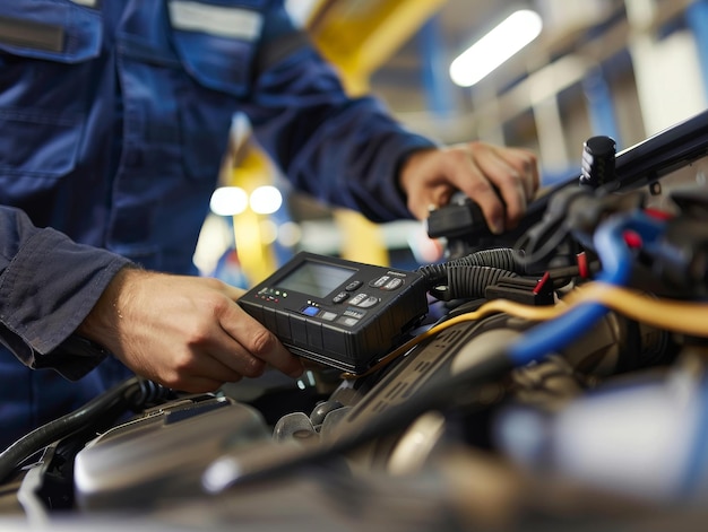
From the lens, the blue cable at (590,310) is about 21.8 in away.
